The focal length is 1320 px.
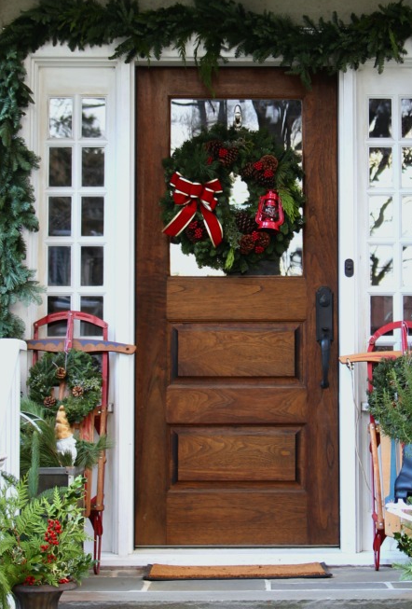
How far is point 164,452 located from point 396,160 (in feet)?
5.49

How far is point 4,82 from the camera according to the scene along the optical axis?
5.74m

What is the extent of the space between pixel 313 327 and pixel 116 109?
133 cm

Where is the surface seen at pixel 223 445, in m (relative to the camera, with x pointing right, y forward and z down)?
(0.08, 5.91, 0.62)

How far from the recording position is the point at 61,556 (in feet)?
14.6

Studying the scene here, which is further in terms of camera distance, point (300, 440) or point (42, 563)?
point (300, 440)

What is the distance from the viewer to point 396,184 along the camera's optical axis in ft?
19.4

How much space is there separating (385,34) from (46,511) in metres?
2.59

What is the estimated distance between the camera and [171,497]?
591 centimetres

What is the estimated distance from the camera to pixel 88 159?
5.96m

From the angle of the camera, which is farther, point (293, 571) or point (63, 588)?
point (293, 571)

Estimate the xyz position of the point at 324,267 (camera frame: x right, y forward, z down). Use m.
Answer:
(0.54, 5.92, -0.17)

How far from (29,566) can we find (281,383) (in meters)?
1.84

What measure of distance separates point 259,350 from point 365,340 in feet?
1.57

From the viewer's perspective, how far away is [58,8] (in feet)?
18.8

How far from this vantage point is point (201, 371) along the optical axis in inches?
233

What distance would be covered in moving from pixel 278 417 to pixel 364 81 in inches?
61.4

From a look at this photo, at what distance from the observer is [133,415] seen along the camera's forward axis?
588 centimetres

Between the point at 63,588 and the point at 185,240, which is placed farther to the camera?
the point at 185,240

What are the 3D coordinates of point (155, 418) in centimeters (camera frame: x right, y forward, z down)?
(-23, 592, 50)

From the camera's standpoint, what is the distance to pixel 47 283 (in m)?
5.92
